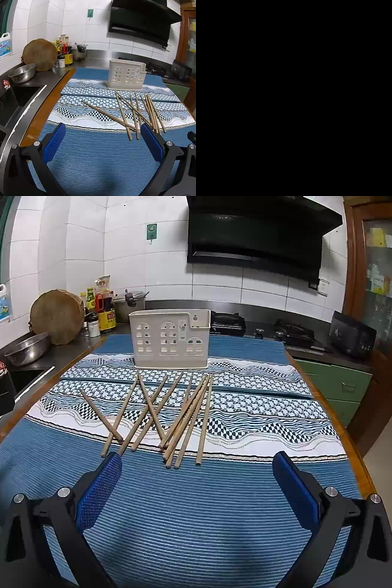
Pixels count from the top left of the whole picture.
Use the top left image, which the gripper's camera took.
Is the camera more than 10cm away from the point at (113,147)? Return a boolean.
True
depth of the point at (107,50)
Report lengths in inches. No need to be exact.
About 44in
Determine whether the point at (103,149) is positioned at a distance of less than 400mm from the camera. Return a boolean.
True
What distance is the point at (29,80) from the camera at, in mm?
About 562mm
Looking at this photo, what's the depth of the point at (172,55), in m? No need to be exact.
About 1.06m
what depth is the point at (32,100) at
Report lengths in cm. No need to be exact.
About 38cm
